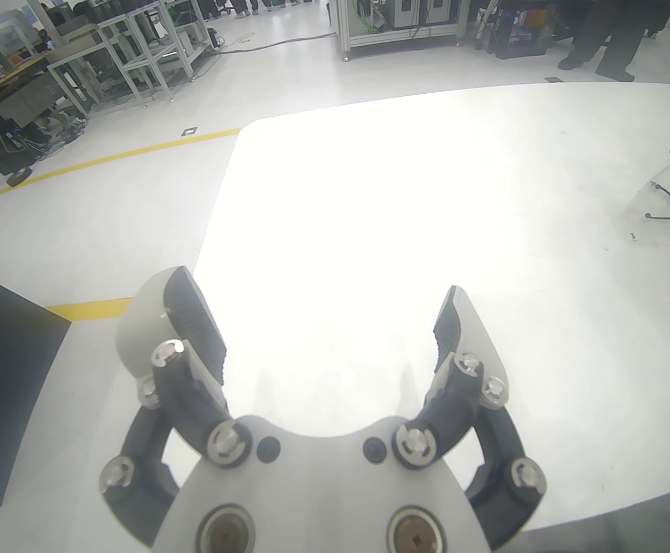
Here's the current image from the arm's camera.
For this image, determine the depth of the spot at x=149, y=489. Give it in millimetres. 59 mm
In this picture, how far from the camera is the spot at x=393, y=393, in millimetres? 190 mm
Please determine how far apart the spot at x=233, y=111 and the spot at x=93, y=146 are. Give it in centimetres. 149.3 cm
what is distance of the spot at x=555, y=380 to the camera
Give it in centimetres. 17.7 cm
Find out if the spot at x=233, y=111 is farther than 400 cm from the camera No
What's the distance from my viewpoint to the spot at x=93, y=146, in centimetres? 231.1 cm
